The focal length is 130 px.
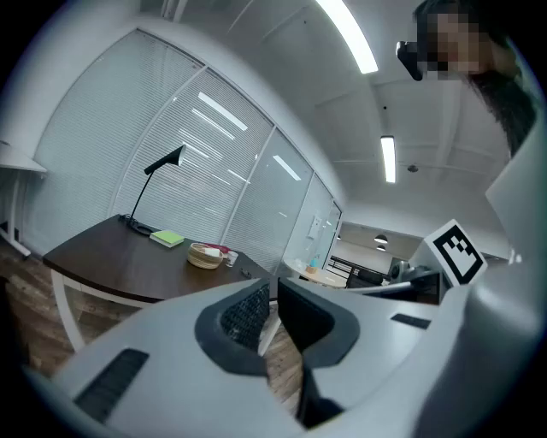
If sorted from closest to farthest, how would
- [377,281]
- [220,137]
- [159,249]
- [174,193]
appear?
[159,249]
[174,193]
[220,137]
[377,281]

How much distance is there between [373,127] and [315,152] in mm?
1302

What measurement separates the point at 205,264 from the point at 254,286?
671mm

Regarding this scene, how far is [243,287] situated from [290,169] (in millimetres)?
1888

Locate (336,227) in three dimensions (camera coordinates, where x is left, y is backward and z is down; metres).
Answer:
(-1.790, -3.452, 0.303)

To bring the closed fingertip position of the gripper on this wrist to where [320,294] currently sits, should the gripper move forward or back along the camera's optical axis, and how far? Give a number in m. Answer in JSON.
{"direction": "back", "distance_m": 0.035}

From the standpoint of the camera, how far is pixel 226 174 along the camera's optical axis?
4.005 feet

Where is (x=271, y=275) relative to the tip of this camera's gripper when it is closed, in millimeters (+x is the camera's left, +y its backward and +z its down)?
(24, -843, 403)

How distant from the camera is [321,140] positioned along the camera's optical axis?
222.2 centimetres

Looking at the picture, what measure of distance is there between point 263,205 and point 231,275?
3.426 feet

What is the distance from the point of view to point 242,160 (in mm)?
1302

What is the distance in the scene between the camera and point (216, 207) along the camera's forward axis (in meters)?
1.218

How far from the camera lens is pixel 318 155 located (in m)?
2.217

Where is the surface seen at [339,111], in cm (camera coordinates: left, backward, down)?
(-124.0, -185.5, -198.0)

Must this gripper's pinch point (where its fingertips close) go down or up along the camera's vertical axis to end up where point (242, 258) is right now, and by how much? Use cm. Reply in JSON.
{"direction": "down", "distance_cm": 32.1}

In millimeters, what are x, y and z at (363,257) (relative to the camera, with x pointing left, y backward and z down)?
(-3678, -4517, 1621)

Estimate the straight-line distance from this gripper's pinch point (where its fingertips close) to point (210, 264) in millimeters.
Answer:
672

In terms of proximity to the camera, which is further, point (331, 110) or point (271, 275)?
point (331, 110)

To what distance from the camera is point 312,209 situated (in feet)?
7.739

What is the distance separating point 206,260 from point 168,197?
0.725m

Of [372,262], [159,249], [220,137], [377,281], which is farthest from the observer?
[372,262]

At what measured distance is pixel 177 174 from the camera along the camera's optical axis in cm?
92.6

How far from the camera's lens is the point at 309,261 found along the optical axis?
2.703m

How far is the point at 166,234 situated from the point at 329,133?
10.333 feet

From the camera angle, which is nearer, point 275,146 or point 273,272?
point 275,146

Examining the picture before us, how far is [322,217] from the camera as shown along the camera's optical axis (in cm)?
272.1
